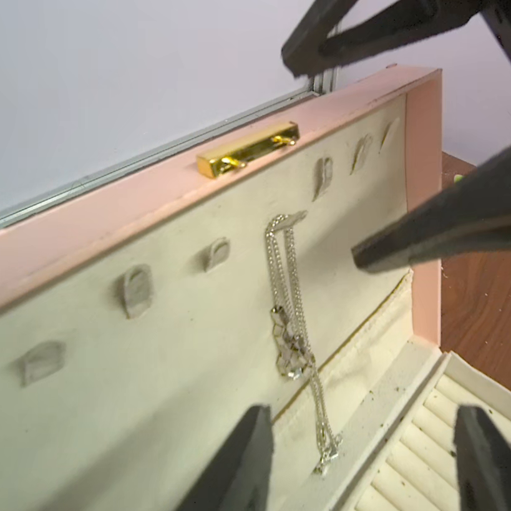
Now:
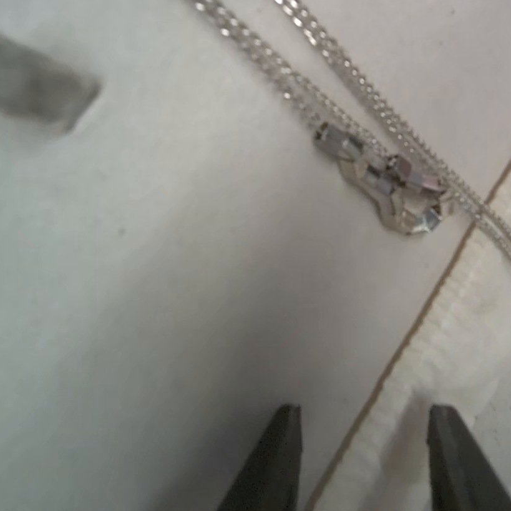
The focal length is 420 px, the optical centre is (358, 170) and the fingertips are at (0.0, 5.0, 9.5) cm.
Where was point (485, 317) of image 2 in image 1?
[296, 443]
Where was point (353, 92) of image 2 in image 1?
[292, 296]
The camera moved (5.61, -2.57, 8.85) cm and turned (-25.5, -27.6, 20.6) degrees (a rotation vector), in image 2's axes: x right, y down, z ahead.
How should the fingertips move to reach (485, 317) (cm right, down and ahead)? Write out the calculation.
Match in image 1: (296, 443)
Lens distortion: small, but non-square pixels can throw off triangulation
Depth by eye: about 12.1 cm
Right of the camera: about 3.7 cm
Down from the camera: about 4.0 cm
Offset = (right, down, depth) - fingertips = (3.7, 4.0, 12.1) - (0.0, 5.0, 9.5) = (3.7, -1.0, 2.6) cm
If I closed now, would that point be between the fingertips? no
